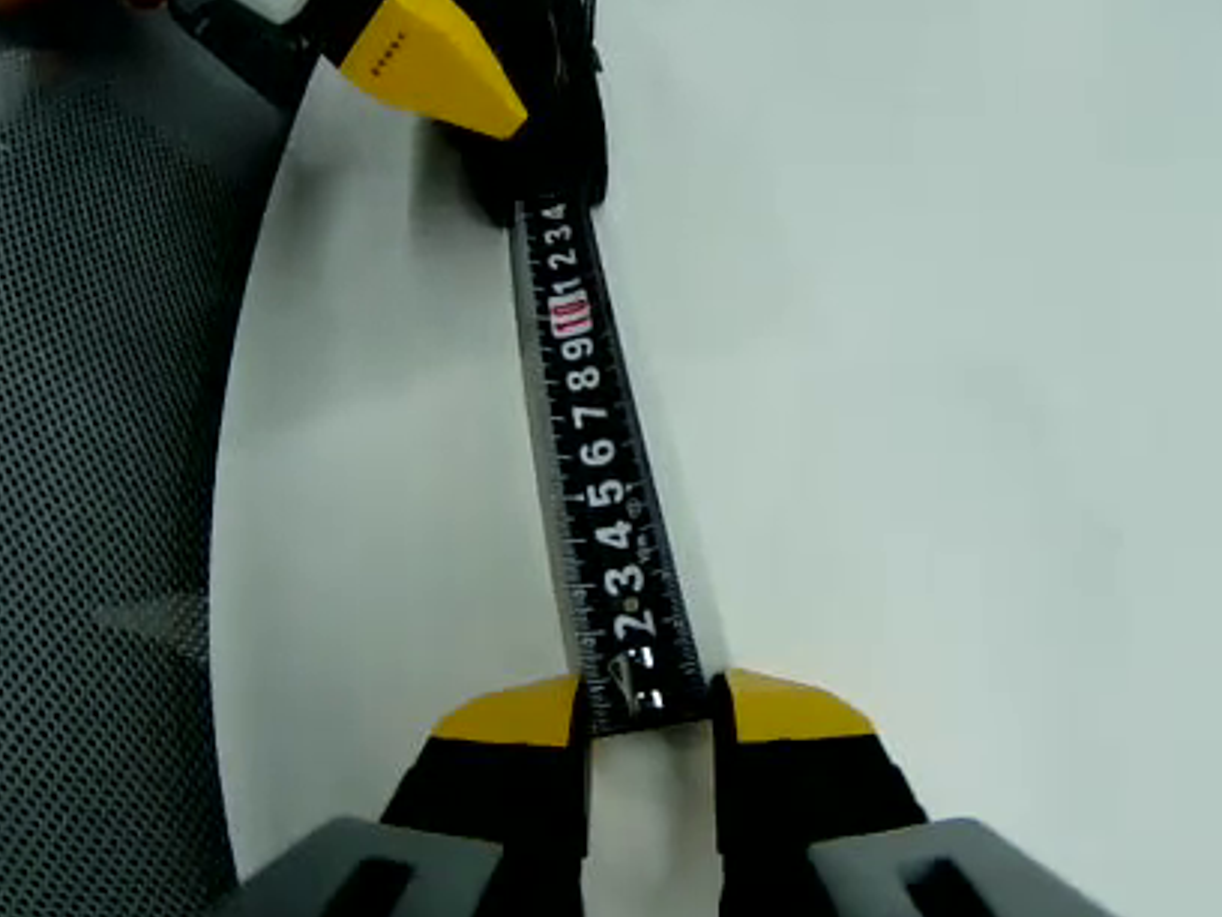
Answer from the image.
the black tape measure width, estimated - 2 centimetres
